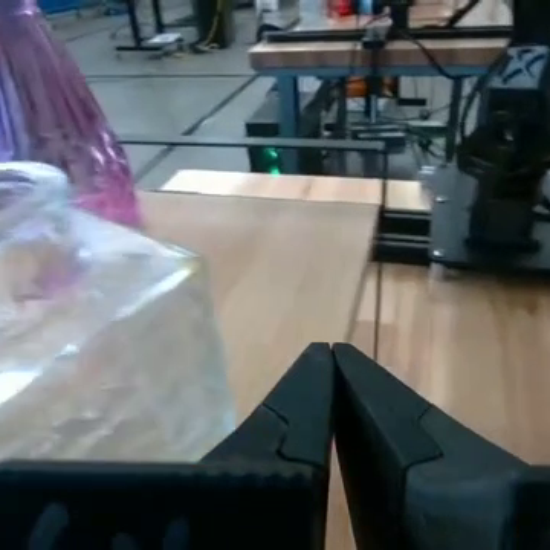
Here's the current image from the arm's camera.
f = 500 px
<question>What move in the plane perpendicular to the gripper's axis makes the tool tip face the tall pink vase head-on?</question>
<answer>12.0 cm left, then 4.9 cm up</answer>
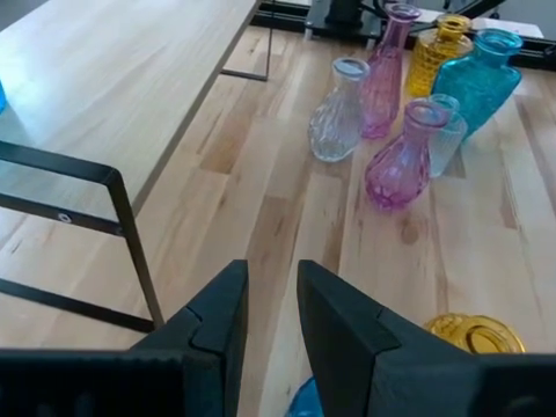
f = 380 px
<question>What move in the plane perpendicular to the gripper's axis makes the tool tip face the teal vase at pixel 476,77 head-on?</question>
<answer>24.4 cm right, then 5.5 cm up</answer>
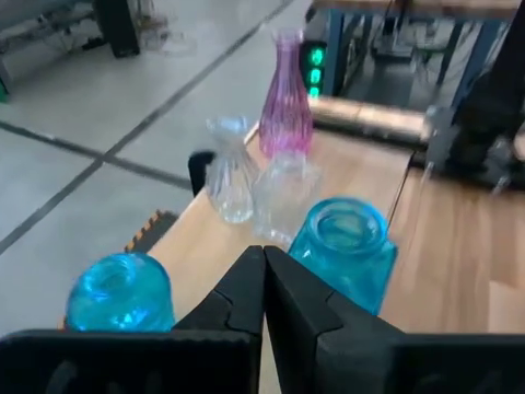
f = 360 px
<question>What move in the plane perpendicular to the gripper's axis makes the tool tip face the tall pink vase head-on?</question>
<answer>5.1 cm right, then 0.5 cm up</answer>
